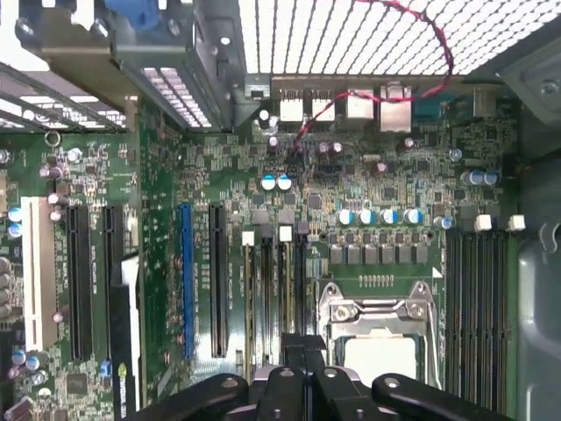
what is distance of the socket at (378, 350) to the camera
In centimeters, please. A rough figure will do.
21
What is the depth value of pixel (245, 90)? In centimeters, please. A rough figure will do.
18
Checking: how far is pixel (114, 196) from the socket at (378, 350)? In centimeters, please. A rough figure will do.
18
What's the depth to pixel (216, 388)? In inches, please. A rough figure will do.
4
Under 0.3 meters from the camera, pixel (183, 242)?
Yes
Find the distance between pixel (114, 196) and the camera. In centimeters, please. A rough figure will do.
21
